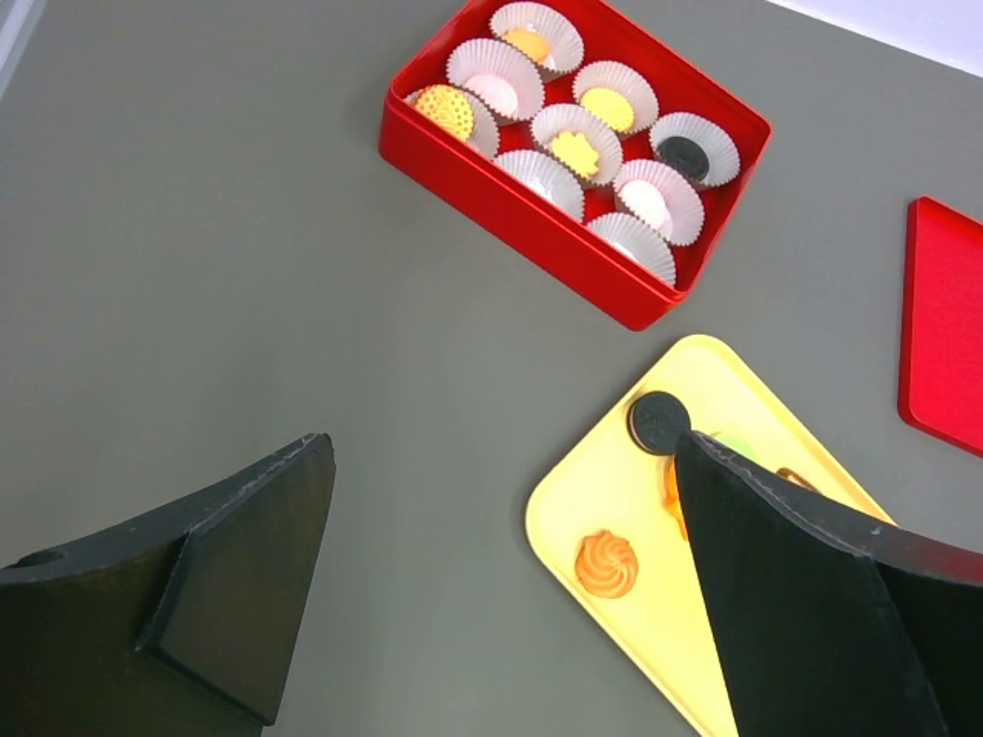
Input: Which is positioned farther from the gripper's fingertips, the orange cookie seen at <441, 103> or the red box seen at <455, 172>?
Output: The orange cookie.
Input: What 3D move in camera directions (left/right, up/down, forward/back) takes the paper cup seen at <547, 177> to the position of the orange cookie seen at <441, 103>? Measure in cm.
Output: Left: 7.9 centimeters; up: 5.2 centimeters; back: 1.0 centimeters.
